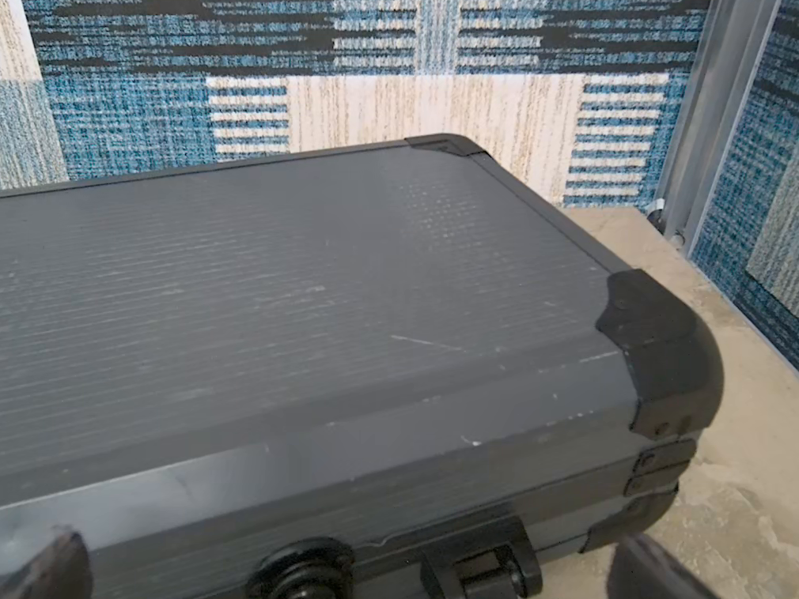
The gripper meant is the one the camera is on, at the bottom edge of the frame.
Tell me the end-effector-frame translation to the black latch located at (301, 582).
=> 1.6 cm to the left, 5.5 cm down, 3.7 cm forward
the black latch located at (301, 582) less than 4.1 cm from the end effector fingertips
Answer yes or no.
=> no
